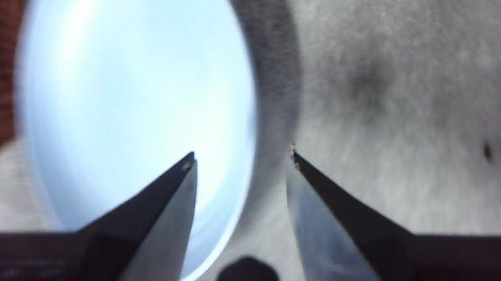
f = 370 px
**Question:** Left or right: where is the blue plate located at (128, 91) relative to the jaws?
**Answer:** left

**Question:** Along the gripper's forward direction, how far do the fingertips have left to the blue plate located at (128, 91), in cm? Just the number.
**Answer:** 10.8

